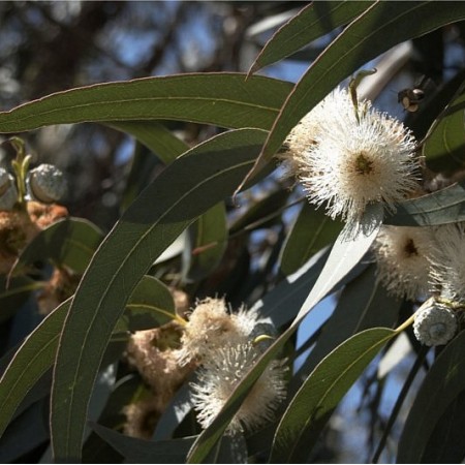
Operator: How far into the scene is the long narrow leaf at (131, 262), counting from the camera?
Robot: About 28.7 in from the camera.
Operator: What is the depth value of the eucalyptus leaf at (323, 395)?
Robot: 29.1 in from the camera.
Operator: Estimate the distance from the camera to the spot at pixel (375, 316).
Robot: It's 32.3 in away.
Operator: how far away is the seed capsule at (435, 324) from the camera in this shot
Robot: That's 28.4 in.
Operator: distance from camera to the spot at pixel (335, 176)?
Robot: 28.3 in, roughly.
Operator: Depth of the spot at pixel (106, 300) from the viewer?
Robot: I'd estimate 28.4 in.
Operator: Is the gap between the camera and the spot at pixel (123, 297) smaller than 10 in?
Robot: no
